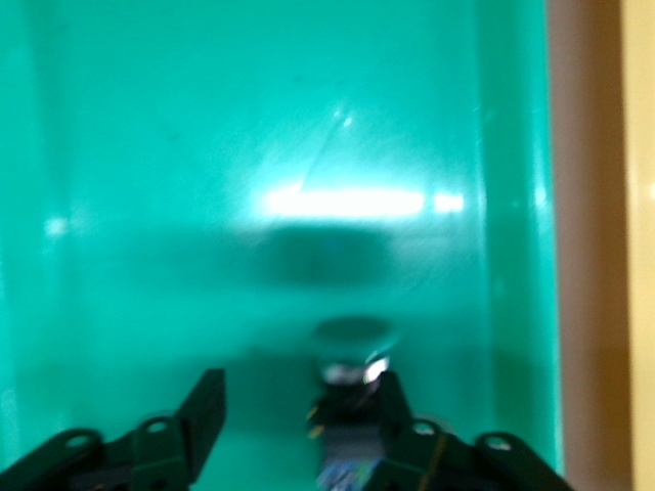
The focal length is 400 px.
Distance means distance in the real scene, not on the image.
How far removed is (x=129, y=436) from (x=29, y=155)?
0.14 m

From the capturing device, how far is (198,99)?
18.9cm

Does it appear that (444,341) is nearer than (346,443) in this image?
No

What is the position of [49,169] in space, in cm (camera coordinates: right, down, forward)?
(-13.8, -3.8, 19.2)

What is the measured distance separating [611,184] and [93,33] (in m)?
0.25

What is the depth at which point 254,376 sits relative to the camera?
0.19m

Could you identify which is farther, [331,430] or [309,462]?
[309,462]

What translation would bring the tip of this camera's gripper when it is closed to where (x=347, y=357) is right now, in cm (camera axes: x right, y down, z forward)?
(1.8, -1.4, 0.1)

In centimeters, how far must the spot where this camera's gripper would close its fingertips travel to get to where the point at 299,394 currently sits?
3.3

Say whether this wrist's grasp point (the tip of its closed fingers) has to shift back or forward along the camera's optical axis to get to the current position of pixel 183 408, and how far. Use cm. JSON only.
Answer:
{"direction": "back", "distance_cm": 3.8}

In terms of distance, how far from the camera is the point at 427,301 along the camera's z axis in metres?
0.19

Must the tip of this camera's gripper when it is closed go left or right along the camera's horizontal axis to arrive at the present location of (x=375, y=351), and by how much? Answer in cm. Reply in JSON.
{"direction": "right", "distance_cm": 3.0}

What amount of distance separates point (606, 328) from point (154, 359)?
21.4cm

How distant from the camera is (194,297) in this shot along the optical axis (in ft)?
0.64

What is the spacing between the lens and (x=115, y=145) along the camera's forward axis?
0.630 feet

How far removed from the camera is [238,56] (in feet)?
0.62

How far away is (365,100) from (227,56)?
0.227 feet

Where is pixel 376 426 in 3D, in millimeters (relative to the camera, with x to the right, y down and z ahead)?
(19, 74, 162)

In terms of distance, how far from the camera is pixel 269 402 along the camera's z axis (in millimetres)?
195

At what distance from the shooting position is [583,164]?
0.591 feet

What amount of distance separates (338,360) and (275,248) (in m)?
0.06

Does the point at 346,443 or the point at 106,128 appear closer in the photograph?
the point at 346,443

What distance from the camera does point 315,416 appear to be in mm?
173

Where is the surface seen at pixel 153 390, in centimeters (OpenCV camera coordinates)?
(-8.8, 7.1, 19.6)
